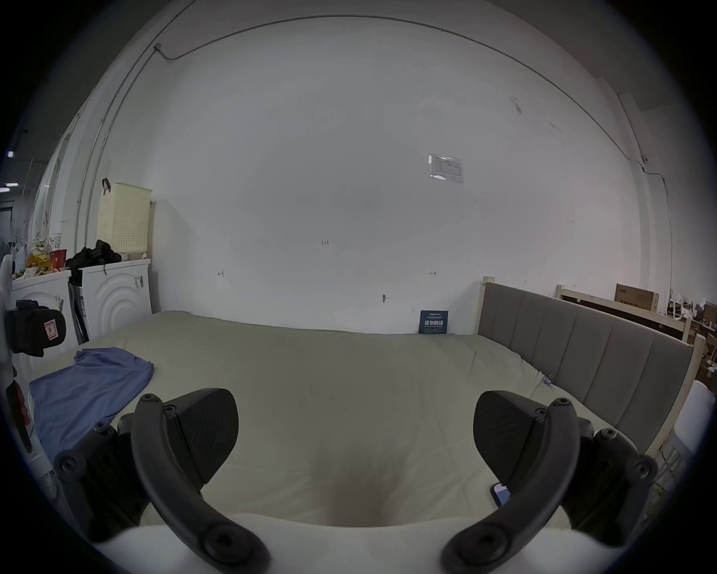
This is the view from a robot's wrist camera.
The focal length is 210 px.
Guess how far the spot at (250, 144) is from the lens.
100cm
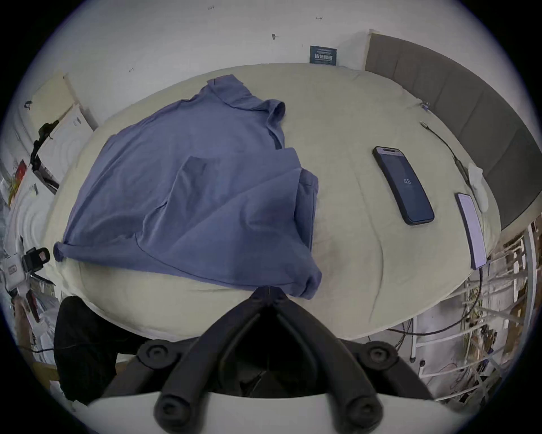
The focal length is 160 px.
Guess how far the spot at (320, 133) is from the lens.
25cm
